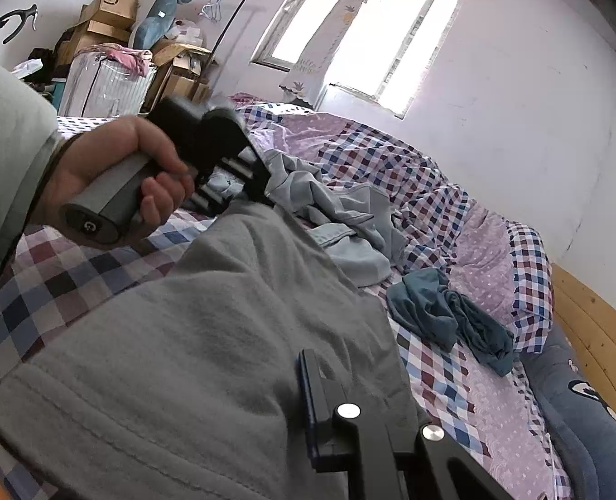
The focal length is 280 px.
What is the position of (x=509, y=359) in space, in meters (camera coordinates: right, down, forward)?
(0.450, 0.217, 0.457)

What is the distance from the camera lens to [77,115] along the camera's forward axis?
2.754 ft

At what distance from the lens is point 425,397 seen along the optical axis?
0.894ft

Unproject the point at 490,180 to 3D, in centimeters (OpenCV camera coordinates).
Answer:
(91.7, -37.4, 115.2)

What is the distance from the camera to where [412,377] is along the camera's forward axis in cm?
30.4

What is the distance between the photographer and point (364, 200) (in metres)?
0.707

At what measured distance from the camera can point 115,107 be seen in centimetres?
99.1

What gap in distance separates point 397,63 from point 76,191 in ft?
5.398

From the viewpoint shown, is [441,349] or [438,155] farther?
[438,155]

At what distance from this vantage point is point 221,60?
1.402m

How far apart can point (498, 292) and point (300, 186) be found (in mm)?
614

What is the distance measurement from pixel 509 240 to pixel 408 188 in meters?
0.397

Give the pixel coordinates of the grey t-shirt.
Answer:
[178, 357]

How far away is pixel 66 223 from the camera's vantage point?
0.407 feet

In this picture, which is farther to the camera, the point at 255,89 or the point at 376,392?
the point at 255,89

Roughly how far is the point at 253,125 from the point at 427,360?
0.935m

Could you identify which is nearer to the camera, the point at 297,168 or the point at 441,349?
the point at 441,349

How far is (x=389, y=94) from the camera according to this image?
1312 mm
